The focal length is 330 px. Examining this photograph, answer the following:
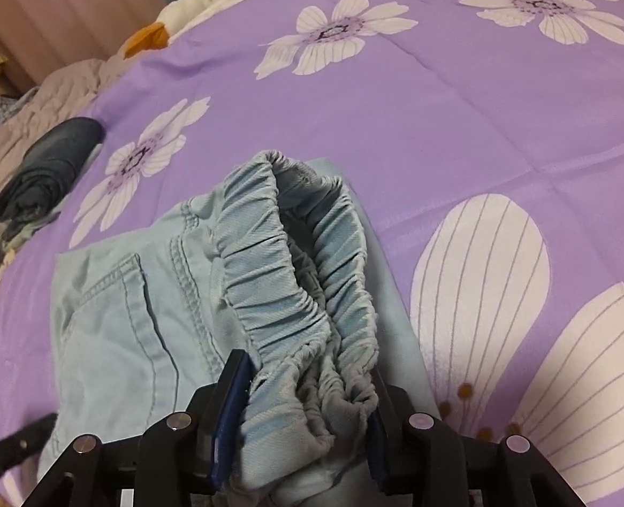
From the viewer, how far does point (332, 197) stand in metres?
0.136

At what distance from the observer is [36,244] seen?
42.0 centimetres

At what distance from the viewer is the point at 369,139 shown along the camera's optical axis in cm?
20.6

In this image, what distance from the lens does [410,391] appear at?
4.28 inches

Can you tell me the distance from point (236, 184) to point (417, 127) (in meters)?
0.136

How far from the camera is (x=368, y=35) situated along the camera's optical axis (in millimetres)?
333

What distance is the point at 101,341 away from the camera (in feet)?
0.501

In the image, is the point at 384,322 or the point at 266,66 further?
the point at 266,66

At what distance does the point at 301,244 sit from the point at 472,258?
2.89 inches

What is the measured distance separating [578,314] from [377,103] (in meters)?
0.198

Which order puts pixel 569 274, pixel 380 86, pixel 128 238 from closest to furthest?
pixel 569 274 < pixel 128 238 < pixel 380 86

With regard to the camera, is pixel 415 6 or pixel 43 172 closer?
pixel 415 6

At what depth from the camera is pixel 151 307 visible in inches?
5.73

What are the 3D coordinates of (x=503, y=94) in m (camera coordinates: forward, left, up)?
(0.184, -0.134, 0.114)

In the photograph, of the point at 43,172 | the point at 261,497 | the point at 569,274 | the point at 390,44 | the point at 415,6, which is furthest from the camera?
the point at 43,172

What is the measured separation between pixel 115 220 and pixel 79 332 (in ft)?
0.582

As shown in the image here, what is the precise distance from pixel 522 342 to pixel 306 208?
0.101m

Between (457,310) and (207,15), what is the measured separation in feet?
2.434

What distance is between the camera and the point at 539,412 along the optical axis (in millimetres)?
85

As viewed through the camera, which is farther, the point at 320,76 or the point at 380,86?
the point at 320,76

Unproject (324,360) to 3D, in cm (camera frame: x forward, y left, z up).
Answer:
(9.8, -0.4, -3.3)

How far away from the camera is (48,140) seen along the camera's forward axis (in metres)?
0.463

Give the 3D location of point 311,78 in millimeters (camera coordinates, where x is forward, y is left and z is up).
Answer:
(305, 0, 179)
